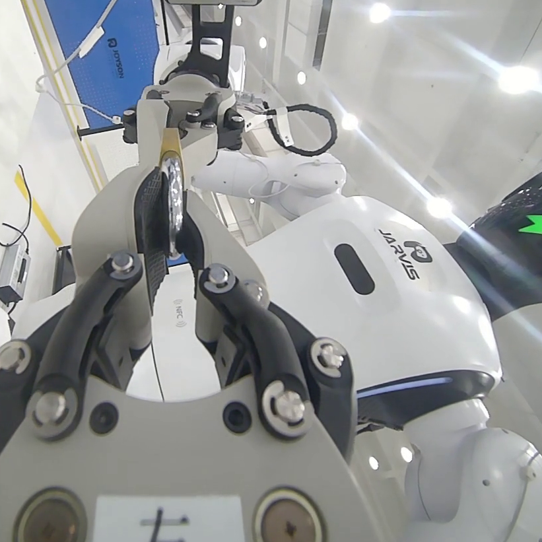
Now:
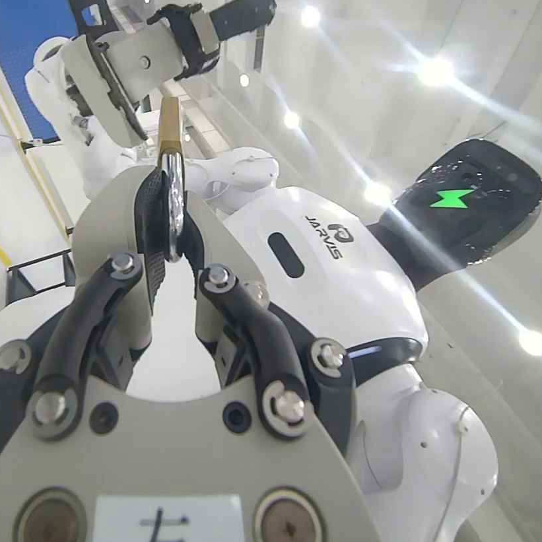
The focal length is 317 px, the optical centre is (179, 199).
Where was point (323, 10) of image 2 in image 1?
[395, 7]
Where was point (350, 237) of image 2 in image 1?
[428, 257]
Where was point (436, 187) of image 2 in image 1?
[524, 211]
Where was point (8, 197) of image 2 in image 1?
[61, 181]
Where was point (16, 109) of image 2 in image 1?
[75, 97]
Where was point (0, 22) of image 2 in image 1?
[65, 13]
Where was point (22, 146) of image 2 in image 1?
[78, 133]
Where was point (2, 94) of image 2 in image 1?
[63, 82]
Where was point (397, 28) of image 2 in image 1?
[476, 29]
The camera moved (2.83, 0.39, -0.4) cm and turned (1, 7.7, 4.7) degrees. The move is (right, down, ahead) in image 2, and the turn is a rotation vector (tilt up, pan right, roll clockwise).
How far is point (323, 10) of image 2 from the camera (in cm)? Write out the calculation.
Same point in image 1: (395, 7)
Lens distortion: too large to triangulate
Estimated depth: about 378.6 cm
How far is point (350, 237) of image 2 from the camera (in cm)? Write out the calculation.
Same point in image 1: (428, 257)
Lens distortion: too large to triangulate
Estimated depth: about 41.0 cm
